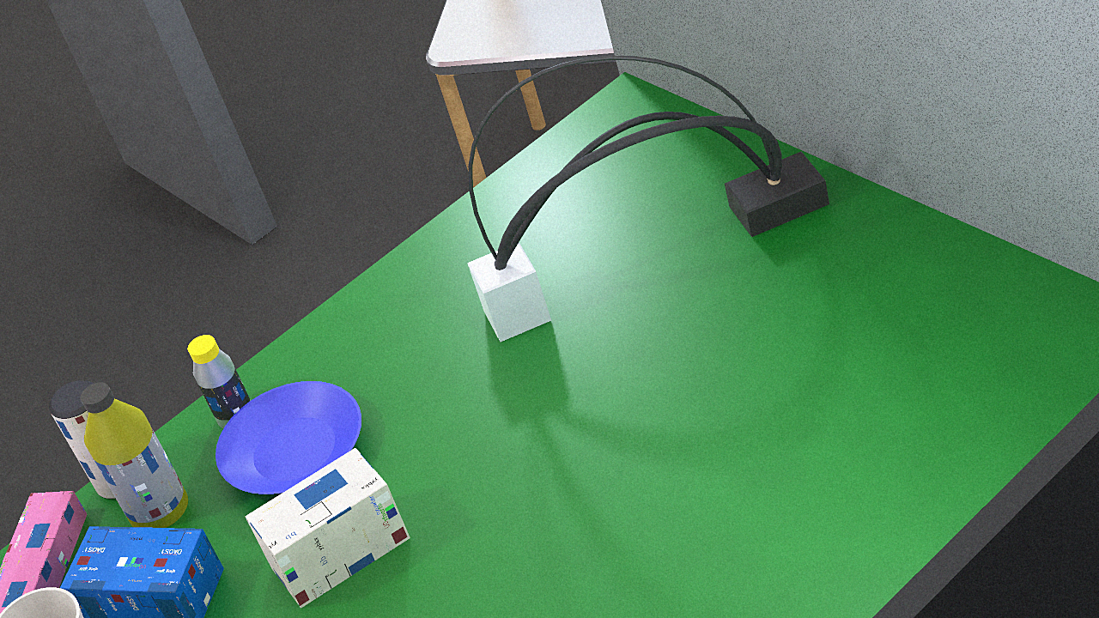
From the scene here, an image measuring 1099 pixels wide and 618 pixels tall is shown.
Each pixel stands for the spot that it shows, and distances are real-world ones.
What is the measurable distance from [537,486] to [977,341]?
462 millimetres

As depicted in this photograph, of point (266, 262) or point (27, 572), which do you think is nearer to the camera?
point (27, 572)

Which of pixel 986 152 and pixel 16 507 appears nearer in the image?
pixel 986 152

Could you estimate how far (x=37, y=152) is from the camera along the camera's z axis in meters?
4.278

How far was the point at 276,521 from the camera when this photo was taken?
1856 millimetres

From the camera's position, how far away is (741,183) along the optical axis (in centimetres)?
213.2

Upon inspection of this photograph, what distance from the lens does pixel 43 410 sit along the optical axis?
3633mm

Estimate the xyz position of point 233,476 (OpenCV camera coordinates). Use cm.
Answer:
(-32.8, 17.4, 200.6)

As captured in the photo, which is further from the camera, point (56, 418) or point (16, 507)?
point (16, 507)

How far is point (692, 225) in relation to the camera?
84.99 inches

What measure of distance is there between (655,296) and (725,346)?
0.117m

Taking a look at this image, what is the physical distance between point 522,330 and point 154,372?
170.8 cm

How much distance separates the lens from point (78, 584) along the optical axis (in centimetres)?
188.1

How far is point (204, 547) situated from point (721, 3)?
32.26 inches

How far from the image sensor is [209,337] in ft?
6.686

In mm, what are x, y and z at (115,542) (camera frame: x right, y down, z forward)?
(-429, 231, 1912)

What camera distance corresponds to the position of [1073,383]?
73.30 inches

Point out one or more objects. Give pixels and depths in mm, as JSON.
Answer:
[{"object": "box", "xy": [143, 572], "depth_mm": 1873}]
